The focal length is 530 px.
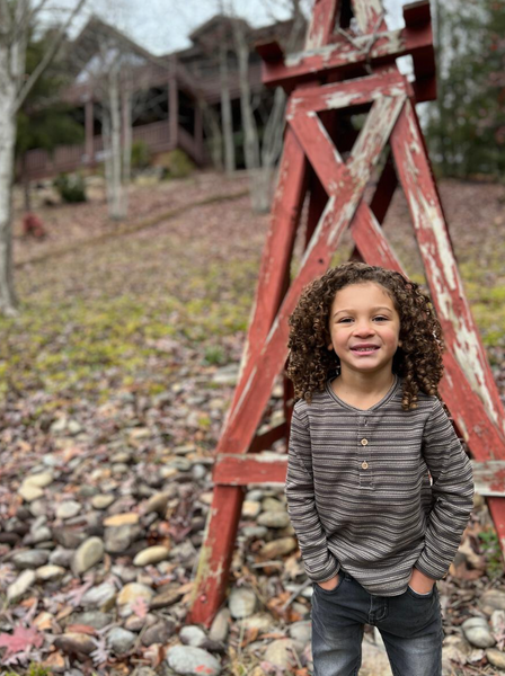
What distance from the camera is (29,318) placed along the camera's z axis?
25.9ft

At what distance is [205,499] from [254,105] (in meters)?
22.7

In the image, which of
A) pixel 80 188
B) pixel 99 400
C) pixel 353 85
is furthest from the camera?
pixel 80 188

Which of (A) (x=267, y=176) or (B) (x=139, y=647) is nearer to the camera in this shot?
(B) (x=139, y=647)

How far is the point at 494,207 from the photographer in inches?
541

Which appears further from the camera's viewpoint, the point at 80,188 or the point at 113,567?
the point at 80,188

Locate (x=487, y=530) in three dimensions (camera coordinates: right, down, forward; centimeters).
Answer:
(130, 107, 293)

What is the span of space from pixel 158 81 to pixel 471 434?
27.0 m

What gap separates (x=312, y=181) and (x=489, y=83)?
16709mm

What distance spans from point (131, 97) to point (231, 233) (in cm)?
1041

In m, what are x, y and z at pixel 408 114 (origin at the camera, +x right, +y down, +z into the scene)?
(0.69, -0.99, 2.33)

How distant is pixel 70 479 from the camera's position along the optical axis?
3.87m

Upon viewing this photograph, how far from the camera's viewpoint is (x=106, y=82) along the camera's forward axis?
17.9 m

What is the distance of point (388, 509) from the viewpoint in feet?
5.09

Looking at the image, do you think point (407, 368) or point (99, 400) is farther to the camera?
point (99, 400)

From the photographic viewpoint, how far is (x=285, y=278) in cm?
260

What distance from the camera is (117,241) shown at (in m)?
14.0

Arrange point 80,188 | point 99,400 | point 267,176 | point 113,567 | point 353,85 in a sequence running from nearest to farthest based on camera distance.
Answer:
point 353,85, point 113,567, point 99,400, point 267,176, point 80,188

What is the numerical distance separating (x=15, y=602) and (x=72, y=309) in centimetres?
590

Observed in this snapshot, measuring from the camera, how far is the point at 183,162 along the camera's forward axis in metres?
24.0

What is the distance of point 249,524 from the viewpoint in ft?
10.8

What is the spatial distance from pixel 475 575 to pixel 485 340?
3.16 m

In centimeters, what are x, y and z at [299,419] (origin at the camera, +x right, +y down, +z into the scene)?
(15, 26, 166)
